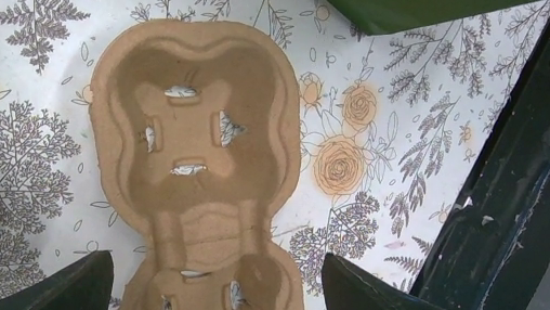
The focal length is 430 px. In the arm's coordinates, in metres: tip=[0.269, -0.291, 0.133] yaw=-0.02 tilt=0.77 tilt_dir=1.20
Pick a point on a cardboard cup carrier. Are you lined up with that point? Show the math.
Cardboard cup carrier: at (192, 154)
Where the gripper would land if lowered straight down: (172, 224)
Error right in the picture ≈ 0.020 m
Error up in the picture ≈ 0.033 m
Picture right, in the arm's axes = (cos(yaw), sin(yaw)) = (cos(-0.02), sin(-0.02)) = (1.000, -0.020)
Picture up, in the arm's axes = (-sin(yaw), cos(yaw)) = (0.020, 1.000)
Move = error right × picture right + error up × picture up = 0.020 × (1.000, -0.020) + 0.033 × (0.020, 1.000) = (0.021, 0.033) m
New position = tip + move = (0.269, -0.291) + (0.021, 0.033) = (0.290, -0.258) m
Distance to move = √(0.021² + 0.033²) = 0.039 m
Lined up (within 0.02 m)? 0.039 ≥ 0.02, so no
